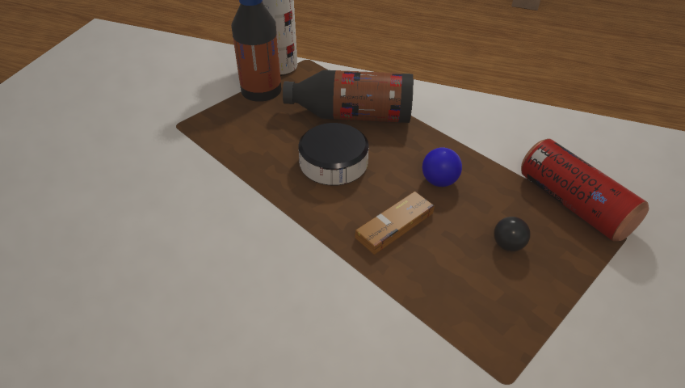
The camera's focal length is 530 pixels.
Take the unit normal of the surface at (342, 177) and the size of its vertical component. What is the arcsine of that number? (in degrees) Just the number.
0

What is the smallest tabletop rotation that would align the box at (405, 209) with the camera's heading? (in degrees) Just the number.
49

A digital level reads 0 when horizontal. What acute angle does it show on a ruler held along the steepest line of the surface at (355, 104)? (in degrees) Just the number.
76

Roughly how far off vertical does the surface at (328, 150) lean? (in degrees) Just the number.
90

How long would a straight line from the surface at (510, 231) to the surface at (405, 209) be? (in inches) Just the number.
4

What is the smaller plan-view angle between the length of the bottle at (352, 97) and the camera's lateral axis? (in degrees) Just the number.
4

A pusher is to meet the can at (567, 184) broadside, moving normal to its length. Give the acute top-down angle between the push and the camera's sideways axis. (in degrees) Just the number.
35

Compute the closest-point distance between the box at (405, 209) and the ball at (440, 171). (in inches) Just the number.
1

